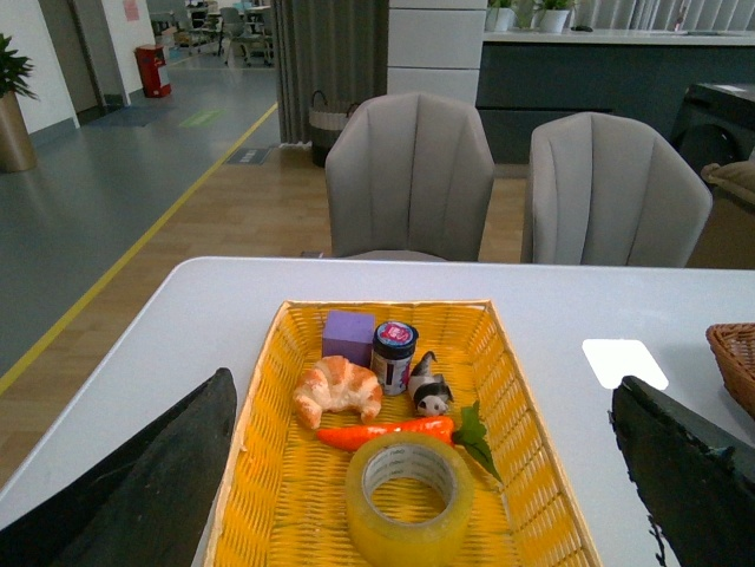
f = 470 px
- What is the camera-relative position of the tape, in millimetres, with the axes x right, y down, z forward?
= (7, 196, 362)
